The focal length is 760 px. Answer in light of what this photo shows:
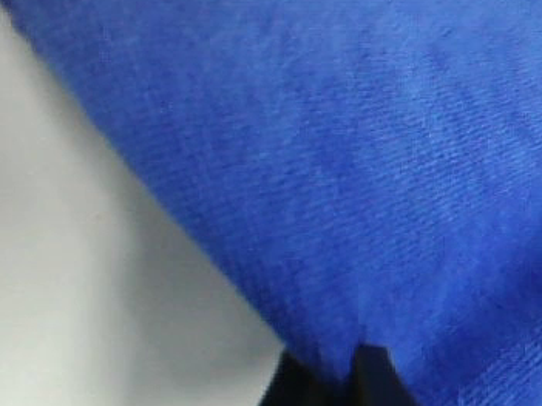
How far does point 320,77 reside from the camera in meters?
0.17

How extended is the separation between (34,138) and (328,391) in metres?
0.08

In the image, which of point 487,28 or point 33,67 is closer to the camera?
point 33,67

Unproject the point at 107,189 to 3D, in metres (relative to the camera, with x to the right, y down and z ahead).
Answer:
(-0.034, -0.003, 0.161)

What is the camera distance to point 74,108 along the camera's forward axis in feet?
0.51

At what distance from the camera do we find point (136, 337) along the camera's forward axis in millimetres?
171

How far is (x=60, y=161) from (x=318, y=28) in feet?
0.20

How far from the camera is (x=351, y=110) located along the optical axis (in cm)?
16.8

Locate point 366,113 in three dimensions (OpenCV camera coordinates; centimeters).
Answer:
(2.2, -2.0, 17.0)

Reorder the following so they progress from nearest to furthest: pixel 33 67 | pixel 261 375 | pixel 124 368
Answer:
pixel 33 67, pixel 124 368, pixel 261 375

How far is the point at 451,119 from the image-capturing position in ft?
0.61

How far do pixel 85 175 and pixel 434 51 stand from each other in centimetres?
8.8

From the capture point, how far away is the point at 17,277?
0.15 m

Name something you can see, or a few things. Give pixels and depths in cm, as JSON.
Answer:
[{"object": "towel", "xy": [426, 99], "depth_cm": 18.1}]

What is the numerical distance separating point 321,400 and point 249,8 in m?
0.09

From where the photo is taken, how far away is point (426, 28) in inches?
7.23

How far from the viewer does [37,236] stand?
15.5cm

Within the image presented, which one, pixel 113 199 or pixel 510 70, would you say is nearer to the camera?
pixel 113 199
